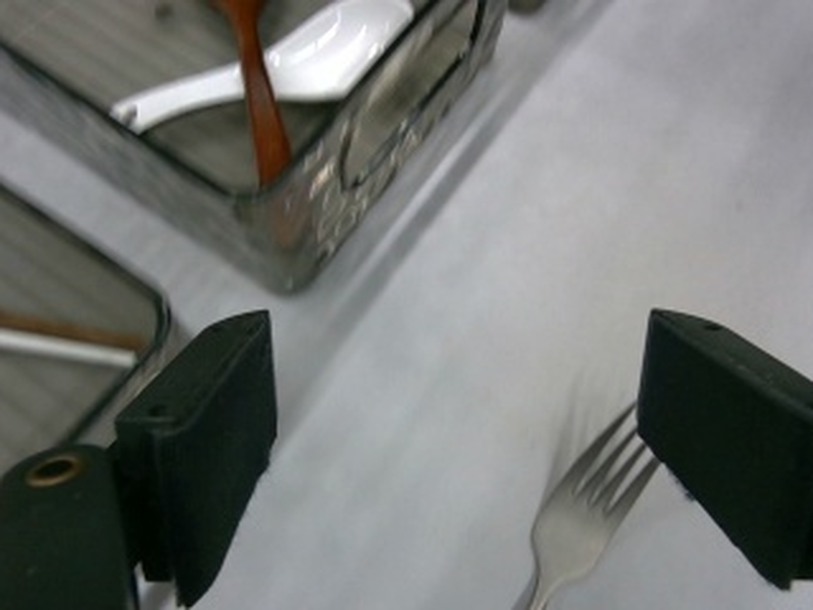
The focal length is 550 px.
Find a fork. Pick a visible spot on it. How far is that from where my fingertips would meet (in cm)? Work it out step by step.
Where the fingertips would meet: pixel (463, 336), depth ≈ 11.2 cm
Fork: pixel (583, 509), depth ≈ 18.5 cm
Ahead = object depth − fingertip depth = 18.5 − 11.2 = 7.3 cm
Right of the fingertips ≈ 4.7 cm
Down from the fingertips ≈ 6.3 cm
Distance = √(ahead² + right² + down²) = √(7.3² + 4.7² + 6.3²) = 10.7 cm
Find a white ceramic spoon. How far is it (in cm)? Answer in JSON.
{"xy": [318, 62], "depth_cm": 22.0}
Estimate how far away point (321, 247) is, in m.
0.192
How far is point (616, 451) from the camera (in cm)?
19.2
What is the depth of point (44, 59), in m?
0.230
